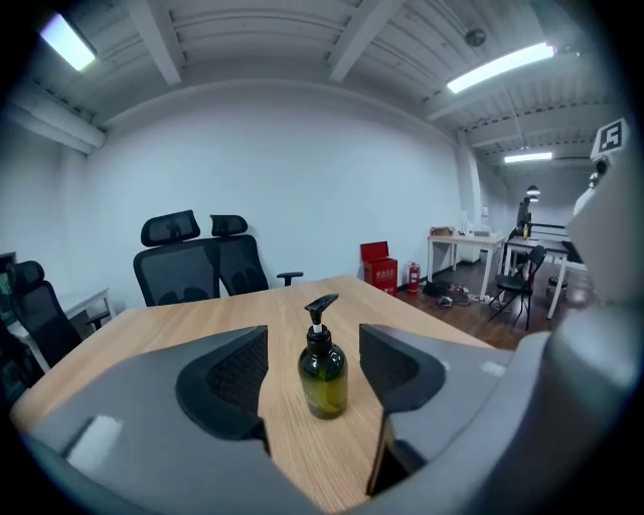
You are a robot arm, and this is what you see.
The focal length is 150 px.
does the bottle near <323, 369> sit further than 8 cm away from the lens
Options: Yes | No
Yes
Where along the depth axis is the spot at <322, 332>, counting from the camera?
Options: 5.6 cm | 8.3 cm | 18.0 cm | 12.2 cm
12.2 cm
Estimate the distance from the camera to the spot at <324, 333>.
Options: 6.4 cm | 1.8 cm | 3.4 cm | 12.3 cm
12.3 cm
From this vantage point, how far off is the spot at <242, 355>?
Options: 1.4 cm | 5.7 cm | 2.9 cm
5.7 cm
Looking at this photo, what's the depth of the spot at <316, 350>?
Options: 11.9 cm | 3.4 cm | 6.4 cm
11.9 cm
Using depth, how far is the bottle near <323, 369> from the spot at <316, 350>?
Options: 1.8 cm | 6.6 cm | 3.5 cm
1.8 cm
Tell me the distance from the viewpoint to the spot at <339, 360>.
Options: 12.0 cm | 21.0 cm | 6.8 cm | 36.8 cm
12.0 cm
